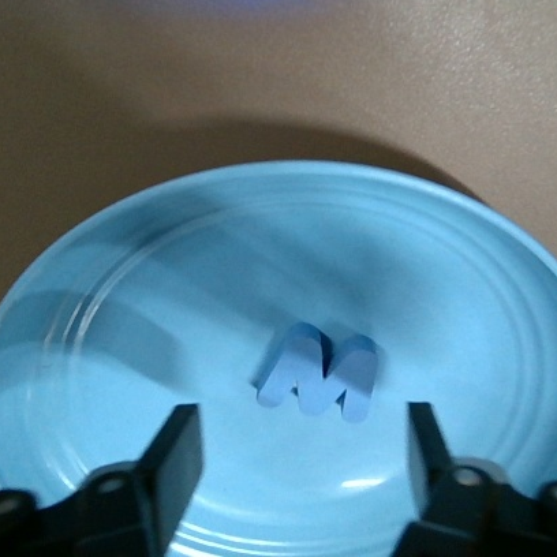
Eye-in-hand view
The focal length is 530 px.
so is the blue plate at (105, 311) left of the tool tip or what
True or false? True
Let me know the depth of the blue plate at (105, 311). I need it in inches. Tell me briefly. Roughly 6.3 inches.
